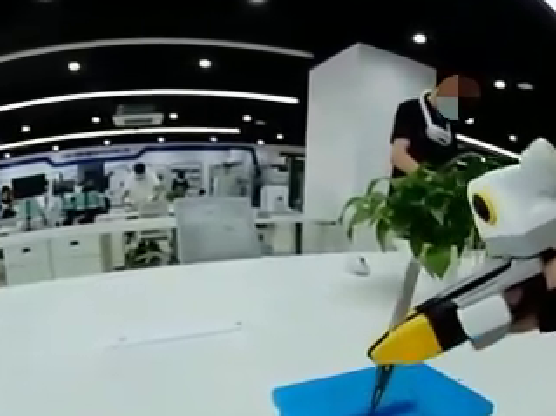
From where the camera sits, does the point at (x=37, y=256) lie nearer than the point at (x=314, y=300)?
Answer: nope
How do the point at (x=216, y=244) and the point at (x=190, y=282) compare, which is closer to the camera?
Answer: the point at (x=190, y=282)
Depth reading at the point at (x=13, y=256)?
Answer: 2.09 m
